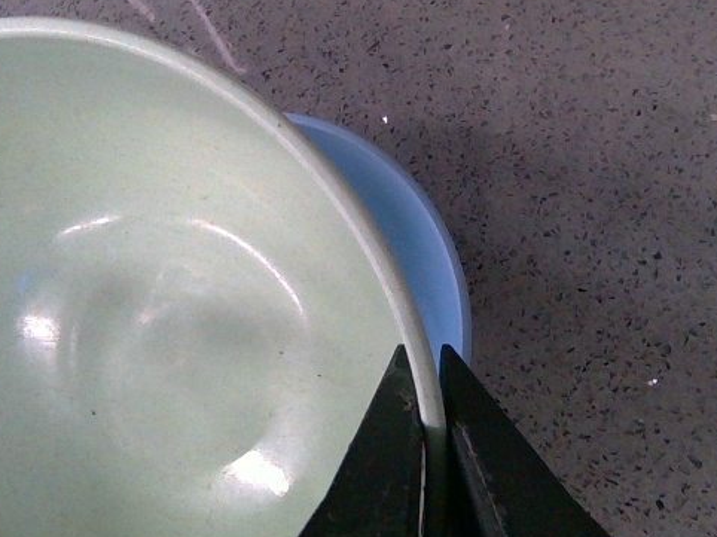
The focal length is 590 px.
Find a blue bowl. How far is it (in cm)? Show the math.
Pixel: (390, 192)
Endpoints: (340, 127), (471, 345)
Size in pixels = √((471 − 340)² + (345 − 127)²) = 254 px
Actual size ≈ 7.1 cm
Depth = focal length × actual size / size in pixels = 590 × 7.1 / 254 = 16.5 cm
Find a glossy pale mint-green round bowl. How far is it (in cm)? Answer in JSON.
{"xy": [148, 311], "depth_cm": 14.1}
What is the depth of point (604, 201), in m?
0.201
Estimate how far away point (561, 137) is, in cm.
21.0
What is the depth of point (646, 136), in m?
0.203
